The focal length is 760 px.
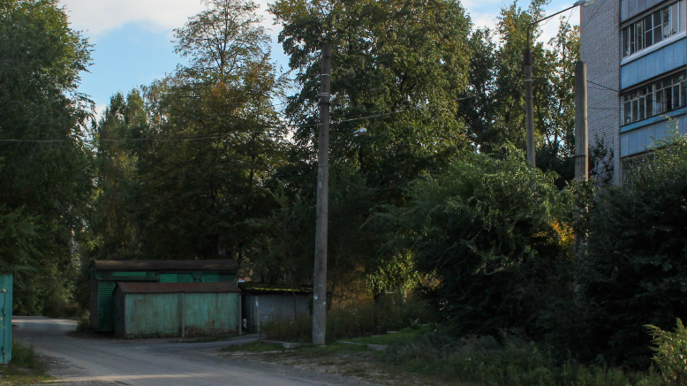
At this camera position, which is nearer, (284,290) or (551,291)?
(551,291)

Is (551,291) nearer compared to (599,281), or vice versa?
(599,281)

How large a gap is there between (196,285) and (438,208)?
15.9 m

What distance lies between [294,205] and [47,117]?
1113cm

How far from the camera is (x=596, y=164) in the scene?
3230cm

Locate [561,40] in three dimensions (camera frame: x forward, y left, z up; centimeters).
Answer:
(4890, -1369, 962)

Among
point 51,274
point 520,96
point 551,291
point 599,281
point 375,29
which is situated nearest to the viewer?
point 599,281

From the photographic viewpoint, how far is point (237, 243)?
4229 centimetres

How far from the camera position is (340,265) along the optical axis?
33561 mm

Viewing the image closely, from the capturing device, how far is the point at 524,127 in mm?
48840

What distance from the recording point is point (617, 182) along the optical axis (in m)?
30.9

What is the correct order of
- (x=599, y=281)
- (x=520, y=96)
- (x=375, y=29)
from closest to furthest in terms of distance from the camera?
(x=599, y=281), (x=375, y=29), (x=520, y=96)

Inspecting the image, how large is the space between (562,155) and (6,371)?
34.9 meters

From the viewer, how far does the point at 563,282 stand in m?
18.5

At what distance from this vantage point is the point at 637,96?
30.5m

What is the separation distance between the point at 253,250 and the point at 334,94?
10.6 metres

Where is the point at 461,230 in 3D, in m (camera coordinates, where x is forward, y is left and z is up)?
(20.19, -3.09, -1.00)

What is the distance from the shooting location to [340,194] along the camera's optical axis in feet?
108

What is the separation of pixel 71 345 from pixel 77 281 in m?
21.6

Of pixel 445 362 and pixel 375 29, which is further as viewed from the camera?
pixel 375 29

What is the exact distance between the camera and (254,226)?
3501 centimetres

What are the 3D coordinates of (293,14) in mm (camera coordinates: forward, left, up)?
(40660, 2676, 9490)

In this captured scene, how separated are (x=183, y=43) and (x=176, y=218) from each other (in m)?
11.9
